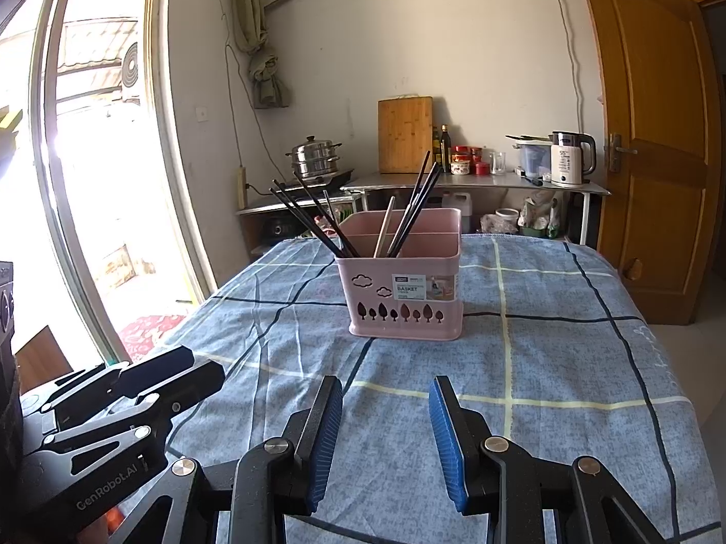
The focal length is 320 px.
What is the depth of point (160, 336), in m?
1.773
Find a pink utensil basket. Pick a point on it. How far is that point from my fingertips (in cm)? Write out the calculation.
Where the fingertips would meet: at (385, 393), depth ~ 12.9 cm
Pink utensil basket: at (406, 297), depth ~ 36.9 cm
Forward = object depth - fingertip depth = 36.9 - 12.9 = 24.0 cm
Right of the fingertips ~ 2.6 cm
Down from the fingertips ~ -4.8 cm
Total distance = sqrt(forward**2 + right**2 + down**2) = sqrt(24.0**2 + 2.6**2 + (-4.8)**2) = 24.6 cm
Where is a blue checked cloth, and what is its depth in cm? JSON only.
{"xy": [565, 370], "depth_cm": 29.5}
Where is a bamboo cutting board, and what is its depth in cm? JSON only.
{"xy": [403, 119], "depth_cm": 148.2}
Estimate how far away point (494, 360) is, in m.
0.333
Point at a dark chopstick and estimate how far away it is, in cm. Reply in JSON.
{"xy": [347, 244], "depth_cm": 37.6}
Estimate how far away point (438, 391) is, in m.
0.109
